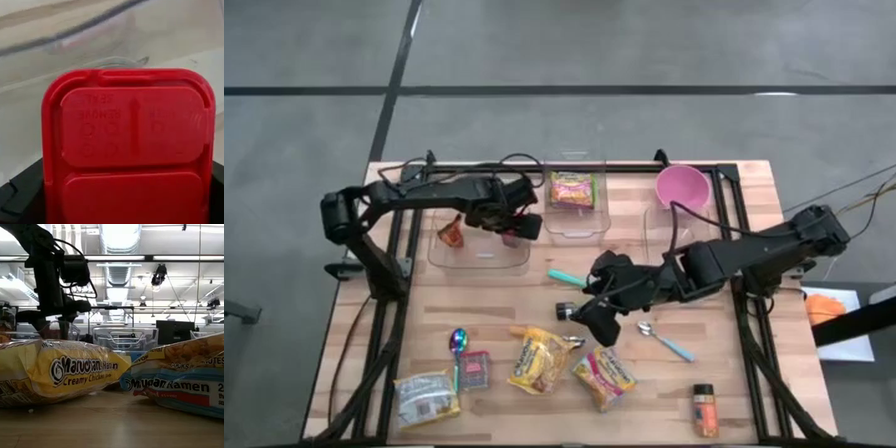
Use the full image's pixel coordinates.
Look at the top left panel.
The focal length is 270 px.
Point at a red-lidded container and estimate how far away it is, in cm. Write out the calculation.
Location: (127, 159)
Endpoints: (43, 163), (211, 163)
Span in the image = 211 - 43 = 168 px
Actual span ~ 4.6 cm
Depth = focal length * actual span / span in the image = 270 * 4.6 / 168 = 7.4 cm
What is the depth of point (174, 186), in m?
0.07
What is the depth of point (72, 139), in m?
0.07
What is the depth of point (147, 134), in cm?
7.1
